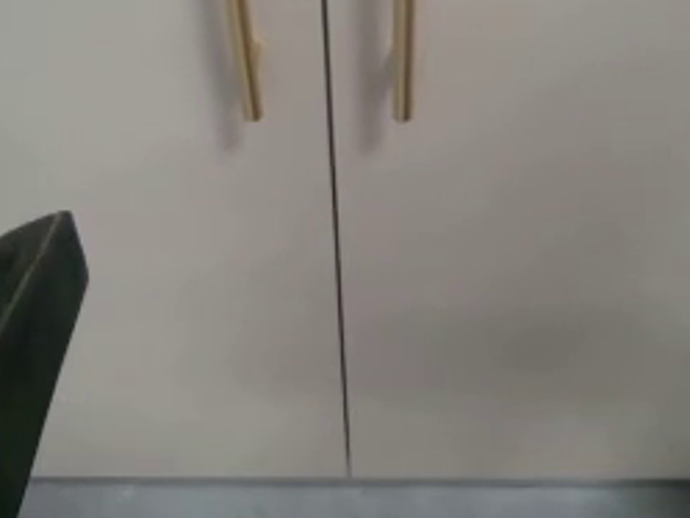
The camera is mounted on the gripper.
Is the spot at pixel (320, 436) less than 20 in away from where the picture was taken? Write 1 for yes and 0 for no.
0

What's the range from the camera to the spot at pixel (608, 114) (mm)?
Approximately 480 mm.

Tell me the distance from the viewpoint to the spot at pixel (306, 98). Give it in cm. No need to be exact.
Approximately 47 cm.

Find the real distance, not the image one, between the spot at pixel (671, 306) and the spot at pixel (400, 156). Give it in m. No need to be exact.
Approximately 0.23 m.

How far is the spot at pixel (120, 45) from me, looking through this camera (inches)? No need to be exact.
Approximately 18 in.

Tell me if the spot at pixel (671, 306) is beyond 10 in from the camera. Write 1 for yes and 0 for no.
1

